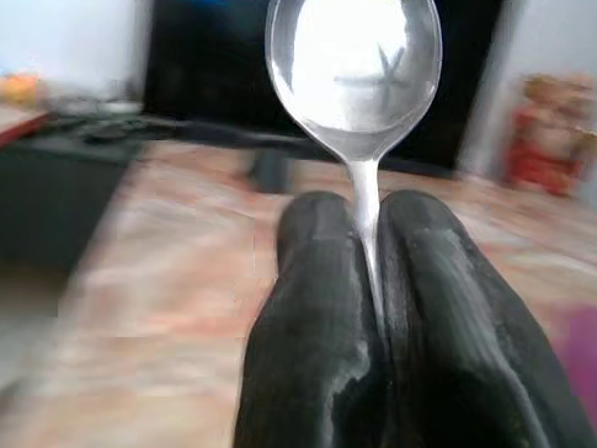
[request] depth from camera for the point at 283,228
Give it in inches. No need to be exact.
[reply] It's roughly 4 in from the lens.
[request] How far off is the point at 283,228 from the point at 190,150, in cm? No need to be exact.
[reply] Approximately 78 cm.
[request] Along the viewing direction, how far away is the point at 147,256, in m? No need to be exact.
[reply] Approximately 0.45 m.
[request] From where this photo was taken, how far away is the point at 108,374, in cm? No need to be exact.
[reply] Its depth is about 30 cm.
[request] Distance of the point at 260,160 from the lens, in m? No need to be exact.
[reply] The depth is 0.73 m.
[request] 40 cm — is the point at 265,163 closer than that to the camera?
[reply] No
